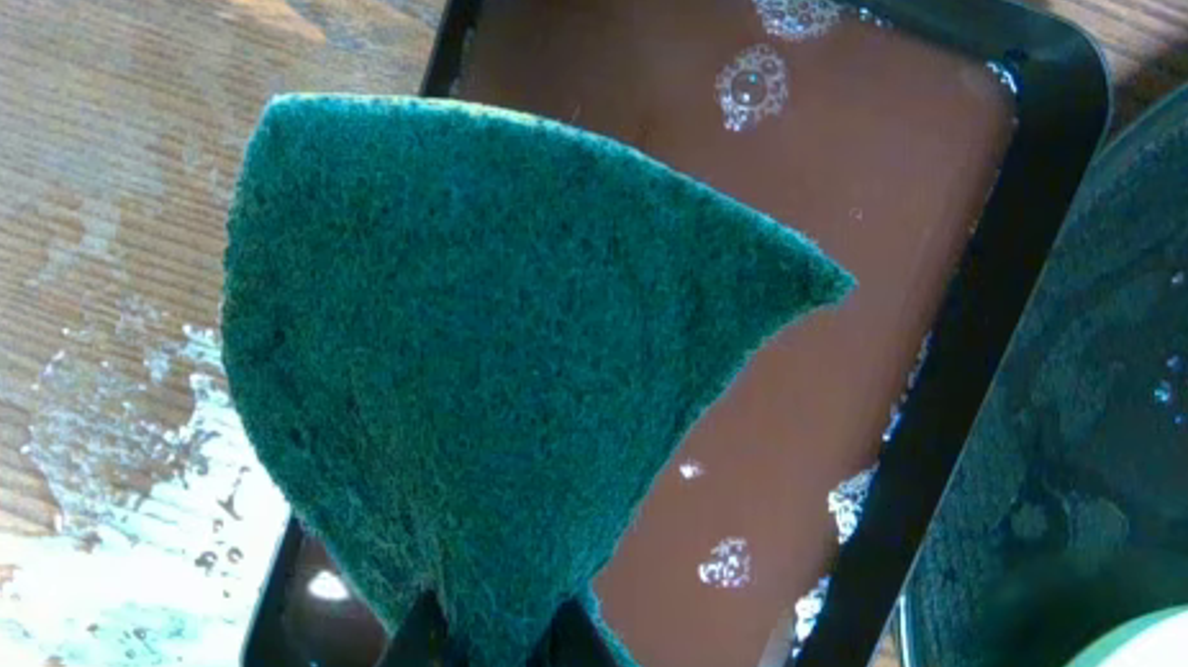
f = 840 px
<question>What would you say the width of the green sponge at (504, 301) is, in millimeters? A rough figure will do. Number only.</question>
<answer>58</answer>
